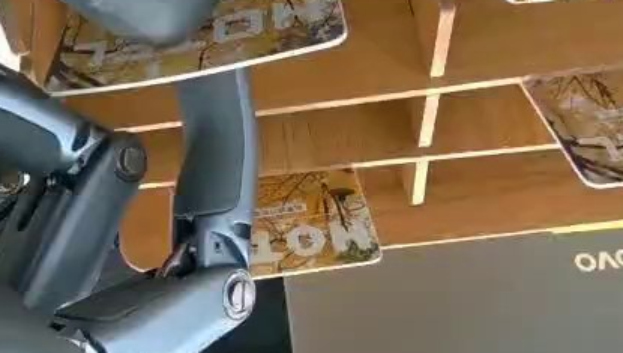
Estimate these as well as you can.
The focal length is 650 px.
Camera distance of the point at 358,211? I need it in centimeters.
around 19 cm
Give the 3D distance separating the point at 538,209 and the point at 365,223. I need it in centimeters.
around 7 cm
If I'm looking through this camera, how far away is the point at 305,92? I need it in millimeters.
around 177 mm
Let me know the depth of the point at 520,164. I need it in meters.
around 0.23 m
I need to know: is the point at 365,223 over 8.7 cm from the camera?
yes
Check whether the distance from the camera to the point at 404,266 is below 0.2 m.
no
